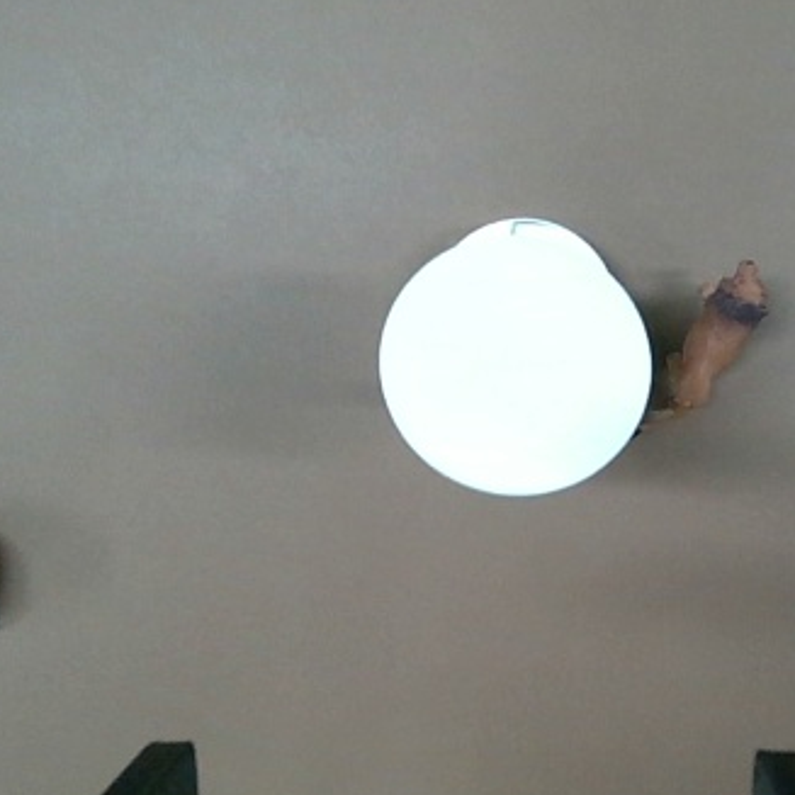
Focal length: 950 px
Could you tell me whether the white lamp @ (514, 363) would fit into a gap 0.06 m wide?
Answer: Nope
